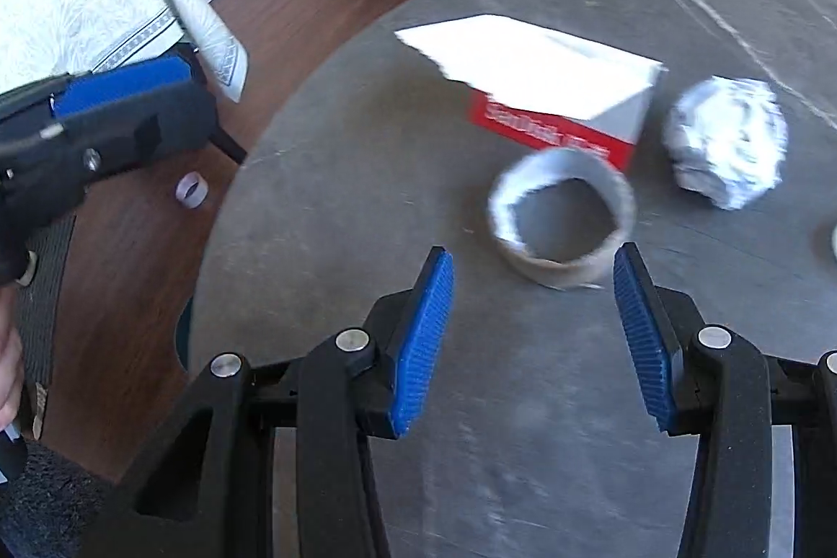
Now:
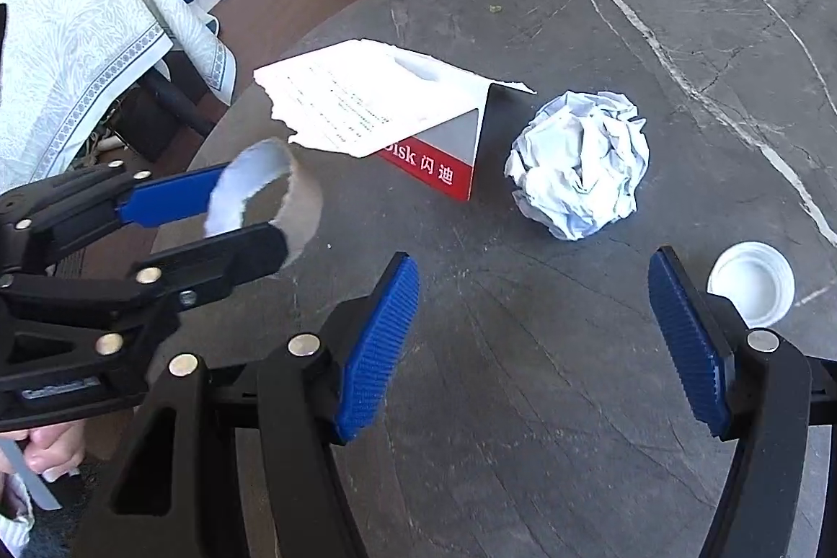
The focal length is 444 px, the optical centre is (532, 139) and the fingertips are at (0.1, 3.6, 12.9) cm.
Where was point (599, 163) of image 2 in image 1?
[764, 137]
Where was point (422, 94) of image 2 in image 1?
[587, 69]
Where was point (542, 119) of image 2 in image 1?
[698, 100]
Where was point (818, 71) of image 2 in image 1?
out of view
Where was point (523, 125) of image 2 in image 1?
[667, 107]
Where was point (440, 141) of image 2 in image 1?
[594, 119]
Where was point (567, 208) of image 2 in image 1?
[741, 176]
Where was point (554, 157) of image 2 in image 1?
[725, 131]
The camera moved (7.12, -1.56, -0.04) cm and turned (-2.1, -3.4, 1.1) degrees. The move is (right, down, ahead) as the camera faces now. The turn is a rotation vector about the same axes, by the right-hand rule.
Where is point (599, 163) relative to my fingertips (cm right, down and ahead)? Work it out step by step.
Same point in image 1: (764, 137)
Lens distortion: too large to triangulate
Depth by eye ≈ 14.2 cm
Right of the camera = (x - centre x) * depth / focal length = (599 - 532) * 14.2 / 444 = 2.1 cm
Down from the camera = (y - centre y) * depth / focal length = (163 - 139) * 14.2 / 444 = 0.8 cm
From the fingertips = (right, down, depth) - fingertips = (2.1, 0.8, 14.2) - (0.1, 3.6, 12.9) = (2.0, -2.8, 1.3) cm
Between the fingers? no
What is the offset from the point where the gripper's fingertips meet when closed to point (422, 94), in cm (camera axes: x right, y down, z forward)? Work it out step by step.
Same point in image 1: (587, 69)
Lens distortion: small
Corrected for the turn = (587, 69) rotated by (2.1, 3.4, -1.1) degrees = (613, 50)
Shift in x = 613 - 422 = 191 px
Pixels from centre = 613 - 532 = 81 px
Depth = (focal length * move right - pixels from centre * move ahead) / shift = (444 * 7.12 - 81 * (-0.04)) / 191 = (3161.28 - (-3.24)) / 191 = 3164.52 / 191 = 16.6 cm
Right of the camera = (x - centre x) * depth / focal length = (422 - 532) * 16.6 / 444 = -4.1 cm
Down from the camera = (y - centre y) * depth / focal length = (94 - 139) * 16.6 / 444 = -1.7 cm
From the fingertips = (right, down, depth) - fingertips = (-4.1, -1.7, 16.6) - (0.1, 3.6, 12.9) = (-4.2, -5.3, 3.7) cm
Between the fingers? no
